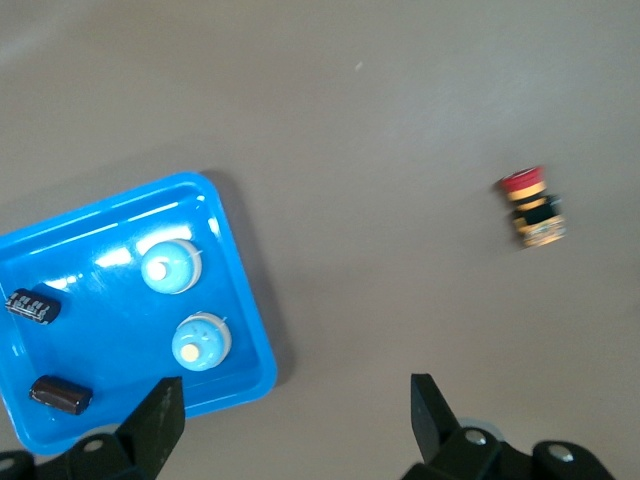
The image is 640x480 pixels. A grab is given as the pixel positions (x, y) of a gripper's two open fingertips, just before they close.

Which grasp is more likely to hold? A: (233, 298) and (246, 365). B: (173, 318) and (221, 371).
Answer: B

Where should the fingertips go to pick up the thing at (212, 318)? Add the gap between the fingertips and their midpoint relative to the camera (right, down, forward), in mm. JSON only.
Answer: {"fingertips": [[178, 312], [229, 366]], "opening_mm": 85, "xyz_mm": [-137, 113, 446]}

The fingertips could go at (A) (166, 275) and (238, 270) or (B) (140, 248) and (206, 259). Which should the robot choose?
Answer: B

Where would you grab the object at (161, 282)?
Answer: [[160, 232], [186, 299]]

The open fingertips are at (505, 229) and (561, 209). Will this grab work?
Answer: Yes

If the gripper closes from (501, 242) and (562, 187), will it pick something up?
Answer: Yes

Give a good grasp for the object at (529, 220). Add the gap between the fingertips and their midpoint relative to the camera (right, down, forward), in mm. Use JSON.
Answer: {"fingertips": [[503, 216], [557, 195]], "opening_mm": 60, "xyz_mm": [220, -37, 407]}

